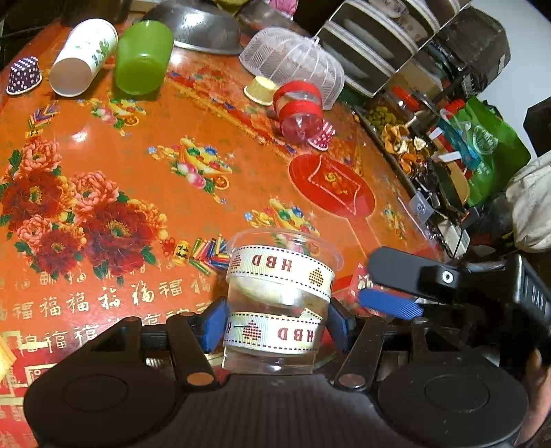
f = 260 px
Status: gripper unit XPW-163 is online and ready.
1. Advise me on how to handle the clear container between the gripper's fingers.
Grip it gently around its sides and keep it upright, in case it is fragile or holds something.
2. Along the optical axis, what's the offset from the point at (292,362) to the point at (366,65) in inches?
15.2 inches.
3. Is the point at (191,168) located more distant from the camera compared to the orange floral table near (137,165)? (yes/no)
Yes.
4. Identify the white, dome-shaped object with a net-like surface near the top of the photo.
It looks like a mesh food cover.
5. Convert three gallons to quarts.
12 quarts
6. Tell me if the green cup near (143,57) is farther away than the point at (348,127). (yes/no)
No.
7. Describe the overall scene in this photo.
A black gripper is at a clear container with cream patterned bands, above an orange surface printed with flowers. Cups, a mesh dome and other household items sit along the far edge. To the right, there is a cluttered area with stacked dishes and bags.
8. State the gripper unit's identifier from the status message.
The gripper unit's identifier is XPW-163.
